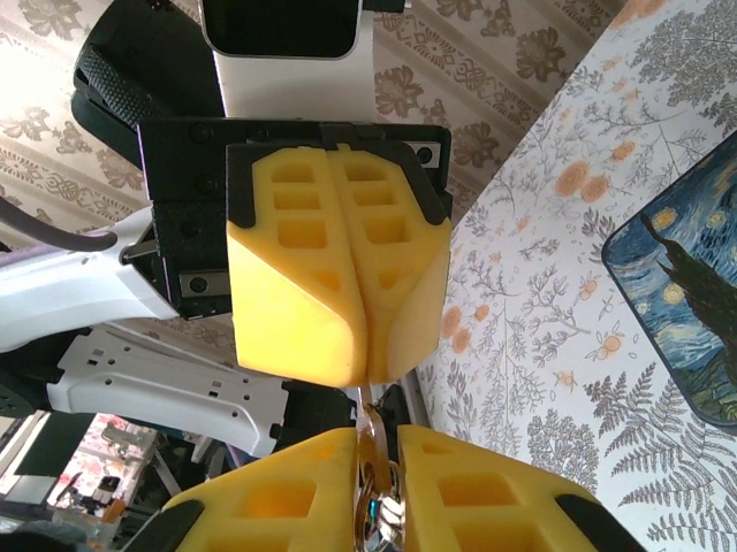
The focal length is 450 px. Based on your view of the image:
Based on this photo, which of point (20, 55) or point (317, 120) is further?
point (20, 55)

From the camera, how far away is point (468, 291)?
525mm

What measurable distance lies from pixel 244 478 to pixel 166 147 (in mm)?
100

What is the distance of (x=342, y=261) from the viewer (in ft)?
0.29

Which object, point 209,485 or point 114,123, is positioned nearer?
point 209,485

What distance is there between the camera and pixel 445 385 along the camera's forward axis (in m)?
0.48

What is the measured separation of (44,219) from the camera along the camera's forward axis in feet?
2.15

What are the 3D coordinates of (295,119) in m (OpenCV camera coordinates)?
(-0.024, -0.050, 0.142)

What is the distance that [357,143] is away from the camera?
12.6 cm

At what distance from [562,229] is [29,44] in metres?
0.66

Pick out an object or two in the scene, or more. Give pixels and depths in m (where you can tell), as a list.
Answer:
- padlock (371, 478)
- key (367, 396)
- tin (678, 309): 0.211 m

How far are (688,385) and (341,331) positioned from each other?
0.609ft

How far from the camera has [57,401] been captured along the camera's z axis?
36.8 cm

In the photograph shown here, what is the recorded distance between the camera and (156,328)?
0.72 meters

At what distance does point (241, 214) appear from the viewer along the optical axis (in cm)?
9.5

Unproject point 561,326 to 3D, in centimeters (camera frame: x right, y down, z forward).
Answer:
(15.8, 4.2, 37.5)

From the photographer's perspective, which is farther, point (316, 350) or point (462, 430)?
point (462, 430)

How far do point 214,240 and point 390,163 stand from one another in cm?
6.7
